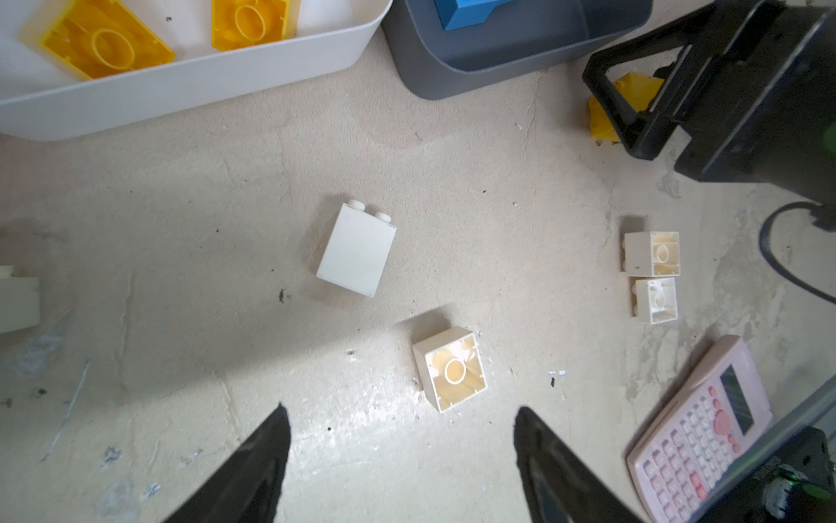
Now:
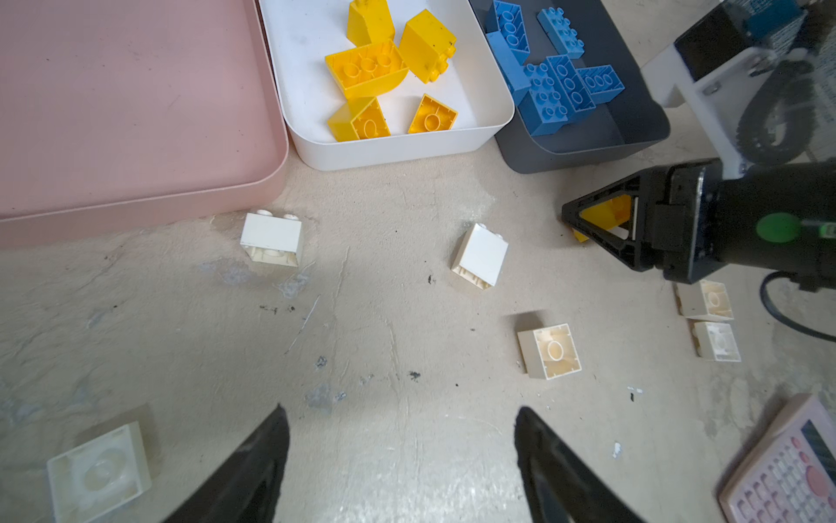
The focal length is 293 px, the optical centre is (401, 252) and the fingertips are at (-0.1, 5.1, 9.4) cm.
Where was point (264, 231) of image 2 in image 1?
out of view
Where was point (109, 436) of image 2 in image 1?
out of view
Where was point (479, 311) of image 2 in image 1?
[361, 325]
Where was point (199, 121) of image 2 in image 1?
out of view
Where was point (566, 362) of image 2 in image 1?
[467, 384]
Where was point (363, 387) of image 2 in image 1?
[187, 469]
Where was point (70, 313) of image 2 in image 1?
out of view
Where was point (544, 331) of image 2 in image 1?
[440, 351]
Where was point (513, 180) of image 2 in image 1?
[415, 112]
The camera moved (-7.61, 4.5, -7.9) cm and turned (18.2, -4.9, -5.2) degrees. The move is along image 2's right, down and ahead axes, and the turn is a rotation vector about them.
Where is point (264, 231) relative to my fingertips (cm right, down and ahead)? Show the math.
In image 1: out of view, so can't triangulate
Depth ~ 17.3 cm
Right of the camera = (x - centre x) * depth / focal length = (264 - 401) * 17.3 / 293 = -8.1 cm
Down from the camera = (y - centre y) * depth / focal length = (231 - 252) * 17.3 / 293 = -1.2 cm
Offset = (right, down, depth) - fingertips = (-8.1, -1.2, 17.3) - (-0.1, 5.1, 9.4) = (-8.0, -6.3, 7.9) cm
Between the fingers? no
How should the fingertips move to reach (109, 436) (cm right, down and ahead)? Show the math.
In image 1: out of view, so can't triangulate
Depth ~ 14.5 cm
Right of the camera ~ -14.5 cm
Down from the camera ~ 8.6 cm
Offset = (right, down, depth) - fingertips = (-14.5, 8.6, 14.5) - (-0.1, 5.1, 9.4) = (-14.4, 3.5, 5.1) cm
Between the fingers? no
